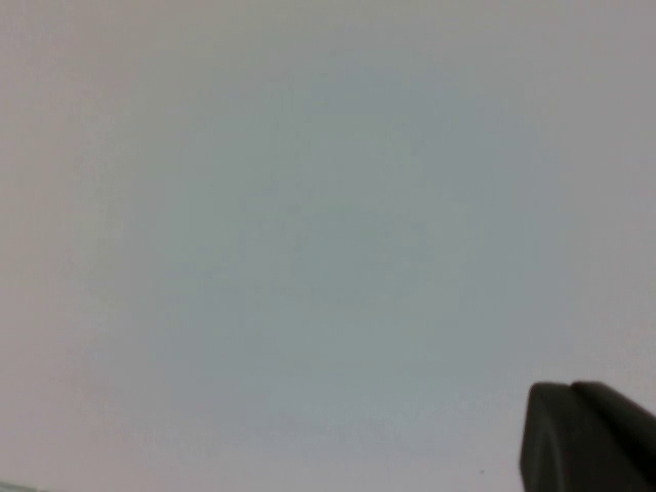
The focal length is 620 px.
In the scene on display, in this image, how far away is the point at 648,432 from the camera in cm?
9.5

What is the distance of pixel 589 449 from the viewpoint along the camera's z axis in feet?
0.294

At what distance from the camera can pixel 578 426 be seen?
3.77 inches

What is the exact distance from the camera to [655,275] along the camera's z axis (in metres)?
0.418

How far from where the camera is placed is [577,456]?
3.51 inches

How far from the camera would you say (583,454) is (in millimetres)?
89
